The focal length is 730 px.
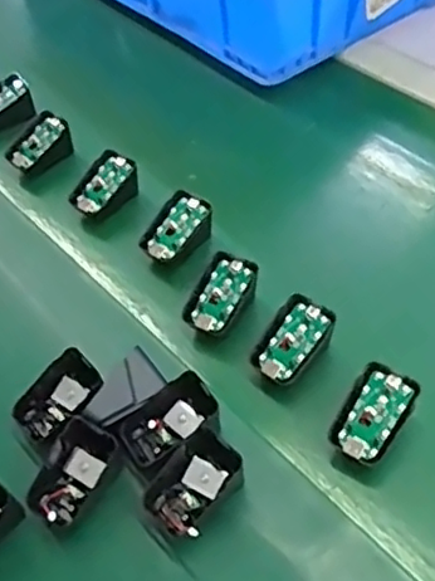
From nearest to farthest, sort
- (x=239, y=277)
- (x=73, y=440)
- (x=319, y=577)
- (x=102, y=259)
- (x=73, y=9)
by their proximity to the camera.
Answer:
(x=319, y=577) < (x=73, y=440) < (x=239, y=277) < (x=102, y=259) < (x=73, y=9)

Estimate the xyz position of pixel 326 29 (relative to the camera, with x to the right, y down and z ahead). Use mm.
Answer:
(121, -290, 815)

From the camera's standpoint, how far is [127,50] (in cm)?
120.1

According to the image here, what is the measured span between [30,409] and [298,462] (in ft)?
0.670

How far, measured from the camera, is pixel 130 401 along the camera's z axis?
1.732 ft

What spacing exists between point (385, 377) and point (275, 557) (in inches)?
5.77

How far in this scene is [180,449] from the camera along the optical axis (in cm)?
50.0

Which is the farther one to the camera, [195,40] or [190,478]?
[195,40]

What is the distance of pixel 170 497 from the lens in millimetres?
495

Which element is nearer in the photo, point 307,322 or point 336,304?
point 307,322

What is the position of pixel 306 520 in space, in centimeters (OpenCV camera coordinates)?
(6.0, 15.5, 49.5)

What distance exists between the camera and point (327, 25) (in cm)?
81.1

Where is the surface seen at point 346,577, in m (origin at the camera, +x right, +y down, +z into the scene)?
(0.082, 0.182, 0.462)

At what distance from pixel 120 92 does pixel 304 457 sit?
0.885 m

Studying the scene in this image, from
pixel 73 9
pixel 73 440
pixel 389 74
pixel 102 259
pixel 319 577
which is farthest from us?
pixel 73 9

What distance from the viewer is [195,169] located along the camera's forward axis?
2.540 feet

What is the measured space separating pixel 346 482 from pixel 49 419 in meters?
0.226

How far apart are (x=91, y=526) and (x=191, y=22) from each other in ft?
1.998

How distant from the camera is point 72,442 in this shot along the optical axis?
20.44 inches

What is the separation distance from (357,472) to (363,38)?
22.17 inches

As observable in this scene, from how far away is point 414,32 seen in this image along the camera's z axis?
2.884ft

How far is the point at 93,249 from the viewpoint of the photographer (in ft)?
2.277

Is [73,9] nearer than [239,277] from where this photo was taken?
No
